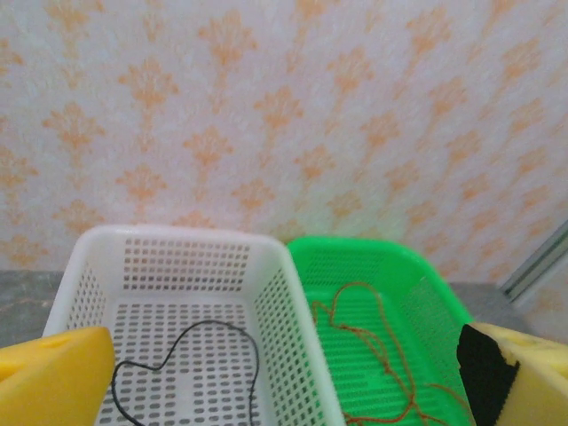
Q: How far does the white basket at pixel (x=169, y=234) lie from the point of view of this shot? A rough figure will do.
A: That's 455 millimeters.
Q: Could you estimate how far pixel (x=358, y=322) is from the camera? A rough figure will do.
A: Looks like 555 millimeters.
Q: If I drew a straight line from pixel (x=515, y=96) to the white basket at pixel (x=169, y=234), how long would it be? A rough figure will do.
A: Just about 496 millimeters.
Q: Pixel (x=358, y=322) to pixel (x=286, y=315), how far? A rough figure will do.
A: Roughly 175 millimeters in a straight line.
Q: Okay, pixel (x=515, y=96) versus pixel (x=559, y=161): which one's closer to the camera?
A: Closer: pixel (x=515, y=96)
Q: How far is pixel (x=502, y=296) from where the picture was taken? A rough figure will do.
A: Its depth is about 728 millimeters.
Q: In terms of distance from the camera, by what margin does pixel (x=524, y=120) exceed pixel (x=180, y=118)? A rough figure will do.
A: 103 millimeters more distance.
